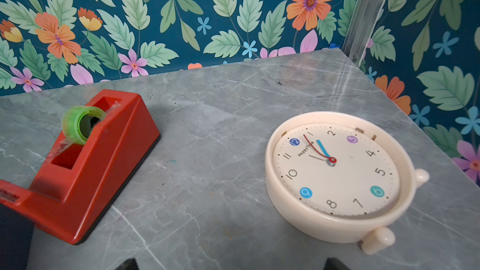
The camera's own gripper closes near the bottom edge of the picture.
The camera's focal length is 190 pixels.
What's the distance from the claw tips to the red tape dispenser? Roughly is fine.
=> 16 cm
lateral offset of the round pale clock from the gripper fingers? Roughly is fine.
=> right: 10 cm
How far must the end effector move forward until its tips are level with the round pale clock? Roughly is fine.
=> 8 cm
